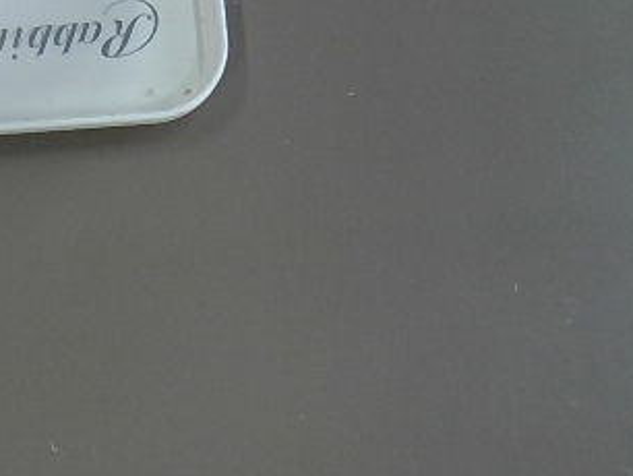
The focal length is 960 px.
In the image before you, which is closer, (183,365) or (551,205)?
(183,365)

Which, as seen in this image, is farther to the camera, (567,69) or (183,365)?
(567,69)

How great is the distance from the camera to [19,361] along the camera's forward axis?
1.277 ft

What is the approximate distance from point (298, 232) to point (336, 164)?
0.035 meters

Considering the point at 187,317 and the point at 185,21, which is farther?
the point at 185,21

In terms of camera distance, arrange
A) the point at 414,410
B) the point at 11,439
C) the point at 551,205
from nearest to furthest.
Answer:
the point at 11,439, the point at 414,410, the point at 551,205

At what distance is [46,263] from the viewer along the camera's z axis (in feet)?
1.316

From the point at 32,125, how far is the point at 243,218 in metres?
0.099

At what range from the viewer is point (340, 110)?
438 mm

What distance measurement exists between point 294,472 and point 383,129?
15.6cm

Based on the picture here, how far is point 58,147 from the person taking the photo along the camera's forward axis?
16.32 inches

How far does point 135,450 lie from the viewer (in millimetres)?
388

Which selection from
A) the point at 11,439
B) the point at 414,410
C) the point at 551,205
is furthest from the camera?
the point at 551,205

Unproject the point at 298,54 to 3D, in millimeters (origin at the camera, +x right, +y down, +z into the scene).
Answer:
(-8, -82, 441)

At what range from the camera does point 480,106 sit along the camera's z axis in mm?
448

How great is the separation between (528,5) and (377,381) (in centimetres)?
18.7

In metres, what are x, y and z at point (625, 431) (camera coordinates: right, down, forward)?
(0.130, 0.082, 0.421)

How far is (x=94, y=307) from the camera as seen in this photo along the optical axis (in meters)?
0.400

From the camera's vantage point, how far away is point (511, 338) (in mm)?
423

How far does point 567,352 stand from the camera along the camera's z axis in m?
0.425

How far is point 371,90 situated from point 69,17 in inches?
5.43

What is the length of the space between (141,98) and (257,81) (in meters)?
0.052

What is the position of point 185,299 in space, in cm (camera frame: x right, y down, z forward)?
(-5.6, 2.6, 40.7)
